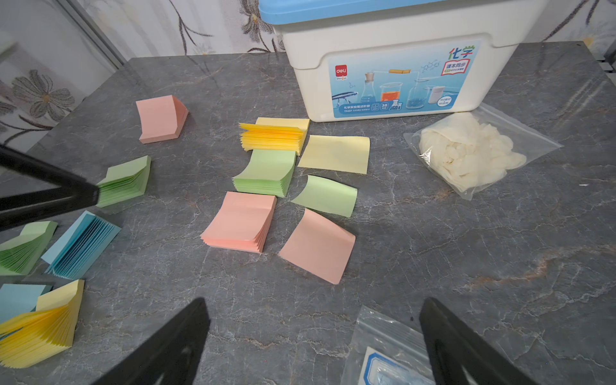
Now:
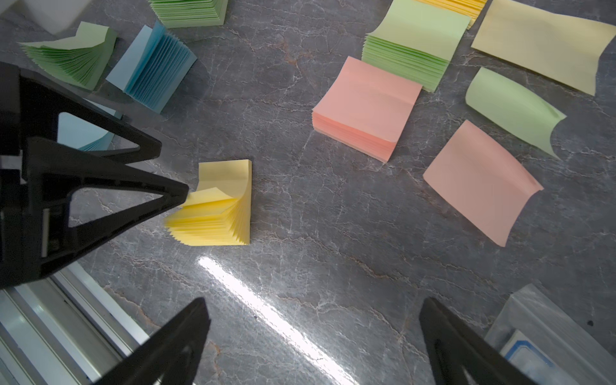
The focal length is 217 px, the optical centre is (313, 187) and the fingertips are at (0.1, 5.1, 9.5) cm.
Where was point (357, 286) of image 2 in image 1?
[251, 363]
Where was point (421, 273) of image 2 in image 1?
[297, 329]
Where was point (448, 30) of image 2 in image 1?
[285, 160]
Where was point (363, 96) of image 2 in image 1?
[237, 214]
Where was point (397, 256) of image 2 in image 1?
[278, 322]
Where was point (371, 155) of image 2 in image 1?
[250, 251]
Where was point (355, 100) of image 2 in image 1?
[231, 218]
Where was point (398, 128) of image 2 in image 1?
[258, 228]
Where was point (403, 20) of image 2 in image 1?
[259, 161]
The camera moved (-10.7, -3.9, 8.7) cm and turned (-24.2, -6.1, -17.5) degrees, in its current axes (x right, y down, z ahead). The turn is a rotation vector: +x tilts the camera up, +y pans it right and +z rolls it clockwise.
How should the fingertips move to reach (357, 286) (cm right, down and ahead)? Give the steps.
Match in image 1: (251, 363)
Lens distortion: small
Corrected for the turn = (251, 363) rotated by (24.2, 6.1, 17.5) degrees = (257, 226)
Parallax in x = 257 - 357 = -100 px
Pixels from centre = 257 - 313 = -56 px
Depth = (focal length × move right - pixels from centre × move ahead) / parallax = (217 × (-10.7) - (-56) × 8.7) / (-100) = (-2321.9 - (-487.2)) / (-100) = -1834.7 / (-100) = 18.3 cm
Right of the camera ≈ 3.8 cm
Down from the camera ≈ 7.9 cm
From the fingertips = (right, down, depth) - fingertips = (3.8, 7.9, 18.3) - (0.1, 5.1, 9.5) = (3.7, 2.8, 8.8) cm
Would closing now pinch that exact spot? no
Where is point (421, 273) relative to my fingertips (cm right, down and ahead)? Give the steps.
Match in image 1: (297, 329)
Lens distortion: small
Corrected for the turn = (297, 329) rotated by (24.2, 6.1, 17.5) degrees = (298, 216)
Parallax in x = 298 - 421 = -123 px
Pixels from centre = 298 - 313 = -15 px
Depth = (focal length × move right - pixels from centre × move ahead) / parallax = (217 × (-10.7) - (-15) × 8.7) / (-123) = (-2321.9 - (-130.5)) / (-123) = -2191.4 / (-123) = 17.8 cm
Right of the camera ≈ 8.8 cm
Down from the camera ≈ 6.6 cm
From the fingertips = (right, down, depth) - fingertips = (8.8, 6.6, 17.8) - (0.1, 5.1, 9.5) = (8.7, 1.5, 8.3) cm
Would closing now pinch that exact spot? no
